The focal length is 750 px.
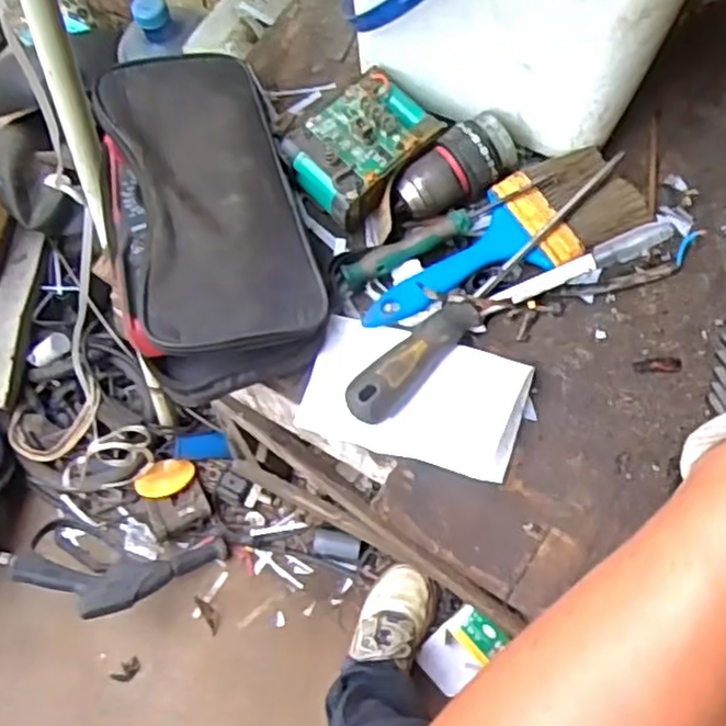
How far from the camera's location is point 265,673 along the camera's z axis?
114.6 cm

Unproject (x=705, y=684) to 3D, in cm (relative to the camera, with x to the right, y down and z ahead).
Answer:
(9.8, 9.2, 21.5)

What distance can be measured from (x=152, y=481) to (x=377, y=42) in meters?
0.845

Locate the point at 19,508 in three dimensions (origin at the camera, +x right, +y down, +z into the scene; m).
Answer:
(-0.569, 0.240, 1.244)

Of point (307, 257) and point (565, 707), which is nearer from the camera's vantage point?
point (565, 707)

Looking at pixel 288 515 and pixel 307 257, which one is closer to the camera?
pixel 307 257

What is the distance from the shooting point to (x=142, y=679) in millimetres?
1140

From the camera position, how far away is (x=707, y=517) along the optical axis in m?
0.227

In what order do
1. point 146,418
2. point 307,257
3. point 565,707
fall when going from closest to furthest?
point 565,707, point 307,257, point 146,418

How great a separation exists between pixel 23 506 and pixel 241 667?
1.494 ft

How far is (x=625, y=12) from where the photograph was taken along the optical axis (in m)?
0.388

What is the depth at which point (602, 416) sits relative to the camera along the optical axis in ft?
1.506

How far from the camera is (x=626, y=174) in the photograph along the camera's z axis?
1.613ft

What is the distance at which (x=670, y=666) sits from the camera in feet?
0.699

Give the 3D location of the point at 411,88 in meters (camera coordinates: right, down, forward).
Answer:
(0.032, -0.181, 0.495)

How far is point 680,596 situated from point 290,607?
1.024 metres

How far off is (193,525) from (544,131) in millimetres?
879

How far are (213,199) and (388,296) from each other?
0.120 m

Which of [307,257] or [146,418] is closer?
[307,257]

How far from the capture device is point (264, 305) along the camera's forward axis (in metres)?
0.424

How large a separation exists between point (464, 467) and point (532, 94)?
0.760 feet

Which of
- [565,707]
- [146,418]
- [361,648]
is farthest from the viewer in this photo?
[146,418]

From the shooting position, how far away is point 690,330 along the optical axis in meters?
0.474
